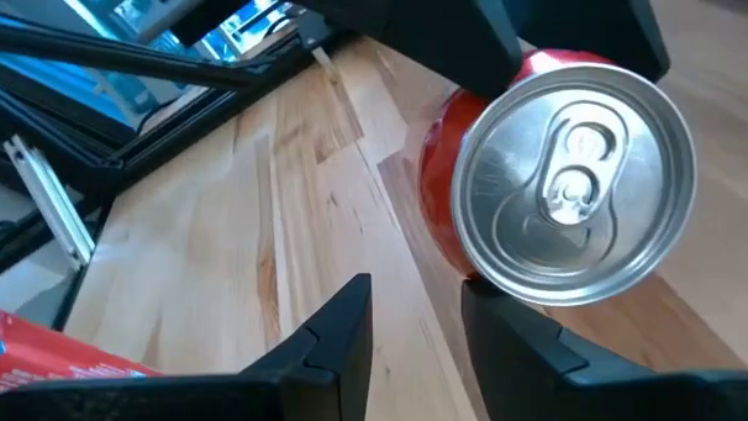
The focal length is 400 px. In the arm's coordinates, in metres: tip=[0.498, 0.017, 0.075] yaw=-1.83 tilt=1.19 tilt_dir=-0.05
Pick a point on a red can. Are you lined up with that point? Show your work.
Red can: pixel (463, 109)
Going straight down, the gripper lands at: (507, 391)
Offset right in the image ≈ 0.026 m, ignoring height (the point only appears left of the landing spot because of the viewpoint)
Offset up in the image ≈ 0.021 m
Image right, in the arm's axes = (cos(yaw), sin(yaw)) = (cos(-1.83), sin(-1.83)) = (-0.256, -0.967)
Image up, in the arm's axes = (-sin(yaw), cos(yaw)) = (0.967, -0.256)
Move = offset right × image right + offset up × image up = 0.026 × (-0.256, -0.967) + 0.021 × (0.967, -0.256) = (0.014, -0.031) m
Goal = tip + move = (0.498, 0.017) + (0.014, -0.031) = (0.512, -0.014) m
Length of the move = √(0.014² + (-0.031)²) = 0.034 m
Lined up (within 0.02 m)? 0.034 ≥ 0.02, so no
